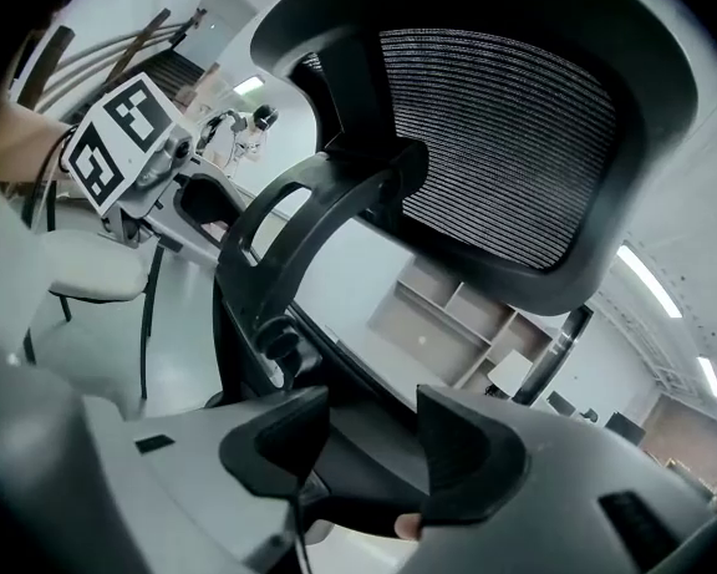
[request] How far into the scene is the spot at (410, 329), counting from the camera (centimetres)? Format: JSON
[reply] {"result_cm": 107.5}
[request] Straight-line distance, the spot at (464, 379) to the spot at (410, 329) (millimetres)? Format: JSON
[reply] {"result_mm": 415}
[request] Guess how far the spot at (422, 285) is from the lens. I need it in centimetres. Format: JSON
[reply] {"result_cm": 103.7}
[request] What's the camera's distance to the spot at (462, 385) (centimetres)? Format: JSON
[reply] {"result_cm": 83.6}
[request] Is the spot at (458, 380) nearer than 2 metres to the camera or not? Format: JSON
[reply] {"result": true}
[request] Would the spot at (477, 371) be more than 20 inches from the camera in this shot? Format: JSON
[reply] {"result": true}
